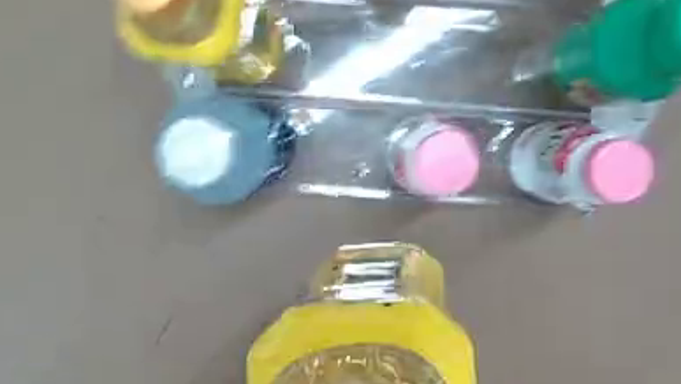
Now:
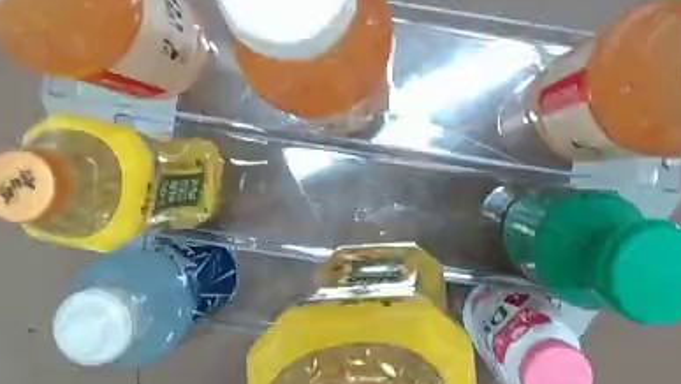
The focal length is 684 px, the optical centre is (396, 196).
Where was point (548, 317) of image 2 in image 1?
[602, 130]
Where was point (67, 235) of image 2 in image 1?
[177, 43]
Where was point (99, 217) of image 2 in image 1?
[208, 22]
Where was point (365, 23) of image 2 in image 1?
out of view
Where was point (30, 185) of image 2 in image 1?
out of view
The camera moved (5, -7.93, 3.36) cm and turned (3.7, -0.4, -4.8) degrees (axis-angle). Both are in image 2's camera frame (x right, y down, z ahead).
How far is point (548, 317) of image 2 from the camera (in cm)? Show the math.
In image 1: (602, 130)
Lens distortion: small
Corrected for the turn = (602, 130) rotated by (-3.7, 0.4, 4.8) degrees = (609, 192)
Disparity in y = 192 - 317 = -125 px
Pixels from centre = 192 - 196 = -4 px
Depth = (focal length · move down - pixels from centre · move ahead) / disparity = (684 · (-7.93) - (-4) · 3.36) / (-125) = (-5424.12 - (-13.44)) / (-125) = -5410.68 / (-125) = 43.3 cm
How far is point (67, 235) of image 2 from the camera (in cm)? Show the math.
In image 1: (177, 43)
Lens distortion: small
Corrected for the turn = (177, 43) rotated by (-3.7, 0.4, 4.8) degrees = (197, 72)
Disparity in y = 72 - 235 = -163 px
Pixels from centre = 72 - 196 = -124 px
Depth = (focal length · move down - pixels from centre · move ahead) / disparity = (684 · (-7.93) - (-124) · 3.36) / (-163) = (-5424.12 - (-416.64)) / (-163) = -5007.48 / (-163) = 30.7 cm
